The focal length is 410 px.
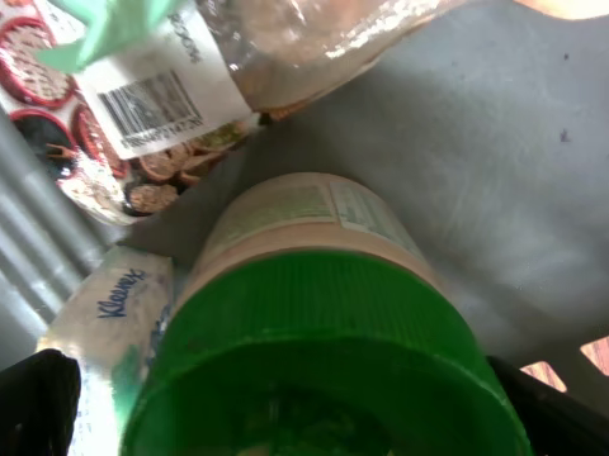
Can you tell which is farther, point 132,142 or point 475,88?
point 475,88

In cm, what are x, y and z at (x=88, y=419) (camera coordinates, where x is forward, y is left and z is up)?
(10.3, 5.7, -5.1)

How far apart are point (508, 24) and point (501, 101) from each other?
0.068 ft

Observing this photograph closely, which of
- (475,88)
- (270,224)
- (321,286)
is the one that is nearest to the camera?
(321,286)

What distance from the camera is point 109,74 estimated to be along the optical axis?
90mm

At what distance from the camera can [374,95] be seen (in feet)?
0.41

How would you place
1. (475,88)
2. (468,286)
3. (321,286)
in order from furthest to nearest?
1. (468,286)
2. (475,88)
3. (321,286)

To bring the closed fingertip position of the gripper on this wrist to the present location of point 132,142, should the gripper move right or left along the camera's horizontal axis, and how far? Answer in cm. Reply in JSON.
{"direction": "left", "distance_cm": 3.5}

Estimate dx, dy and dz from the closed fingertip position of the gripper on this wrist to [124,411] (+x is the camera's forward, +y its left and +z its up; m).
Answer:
(0.009, 0.038, -0.014)

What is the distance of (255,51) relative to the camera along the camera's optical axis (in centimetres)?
8.6

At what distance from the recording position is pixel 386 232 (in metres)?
0.09

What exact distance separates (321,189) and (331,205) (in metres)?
0.01

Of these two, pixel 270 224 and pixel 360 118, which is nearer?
pixel 270 224

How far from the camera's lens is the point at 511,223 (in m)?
0.14

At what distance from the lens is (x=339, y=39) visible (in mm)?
88

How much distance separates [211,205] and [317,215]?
0.06m

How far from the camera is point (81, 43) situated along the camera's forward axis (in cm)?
6.2

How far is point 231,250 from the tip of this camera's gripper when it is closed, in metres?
0.03

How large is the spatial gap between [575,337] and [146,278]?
141 mm

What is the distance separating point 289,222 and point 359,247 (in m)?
0.02

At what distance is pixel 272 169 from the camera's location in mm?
133

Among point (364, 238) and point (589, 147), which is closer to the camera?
point (364, 238)

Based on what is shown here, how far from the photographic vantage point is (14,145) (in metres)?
0.13

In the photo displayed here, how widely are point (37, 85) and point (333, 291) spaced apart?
0.315 feet

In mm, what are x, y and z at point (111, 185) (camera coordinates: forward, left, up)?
(117, 57, 13)

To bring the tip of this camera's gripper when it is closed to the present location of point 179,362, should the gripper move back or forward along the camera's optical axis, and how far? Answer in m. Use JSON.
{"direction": "back", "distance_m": 0.037}

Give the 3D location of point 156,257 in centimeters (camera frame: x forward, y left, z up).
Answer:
(14.2, 5.2, -1.1)
